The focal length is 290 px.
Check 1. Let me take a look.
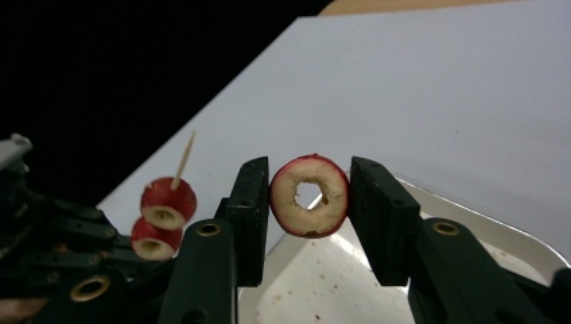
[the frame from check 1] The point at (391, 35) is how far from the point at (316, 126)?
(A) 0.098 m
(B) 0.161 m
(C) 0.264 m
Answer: (B)
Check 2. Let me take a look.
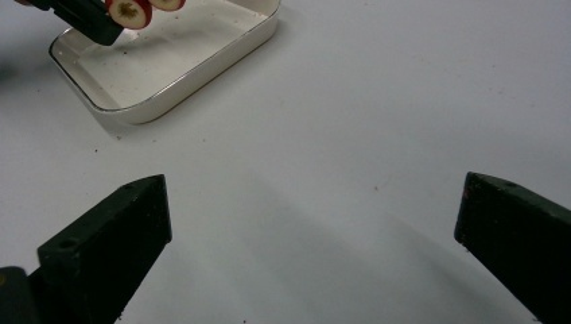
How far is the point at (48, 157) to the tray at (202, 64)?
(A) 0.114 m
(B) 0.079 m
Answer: (A)
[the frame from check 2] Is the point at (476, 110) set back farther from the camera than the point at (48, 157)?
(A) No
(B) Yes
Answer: (A)
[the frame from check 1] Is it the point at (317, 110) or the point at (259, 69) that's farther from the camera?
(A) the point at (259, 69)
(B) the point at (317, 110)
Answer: (A)
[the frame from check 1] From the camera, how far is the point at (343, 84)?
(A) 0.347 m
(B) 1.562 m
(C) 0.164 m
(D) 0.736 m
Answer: (A)
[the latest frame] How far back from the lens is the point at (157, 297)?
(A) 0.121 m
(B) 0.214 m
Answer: (A)
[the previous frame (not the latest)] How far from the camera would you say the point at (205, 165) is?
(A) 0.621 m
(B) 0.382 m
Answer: (B)
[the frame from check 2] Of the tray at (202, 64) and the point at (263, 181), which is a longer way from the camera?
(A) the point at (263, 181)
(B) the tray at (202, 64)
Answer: (B)
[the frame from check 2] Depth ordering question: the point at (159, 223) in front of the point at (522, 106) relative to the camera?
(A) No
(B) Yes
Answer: (B)
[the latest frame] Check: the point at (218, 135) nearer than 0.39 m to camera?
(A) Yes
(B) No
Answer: (A)
